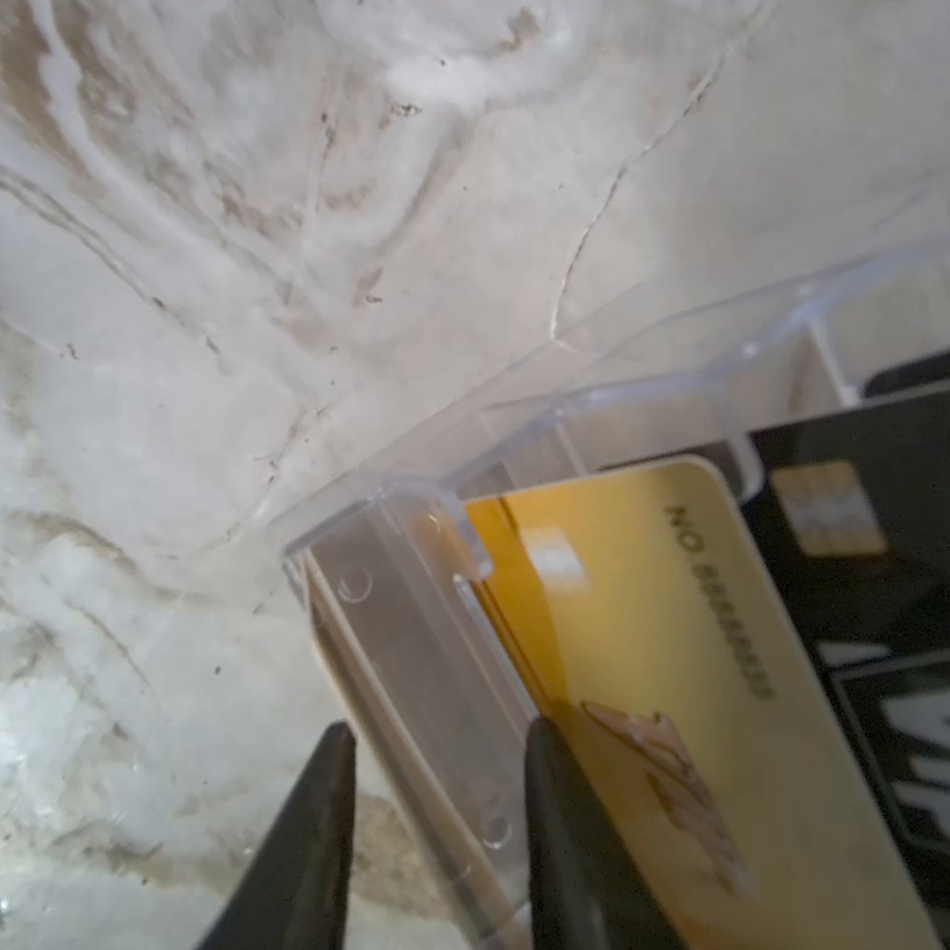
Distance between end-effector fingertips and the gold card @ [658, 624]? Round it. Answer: about 4 cm
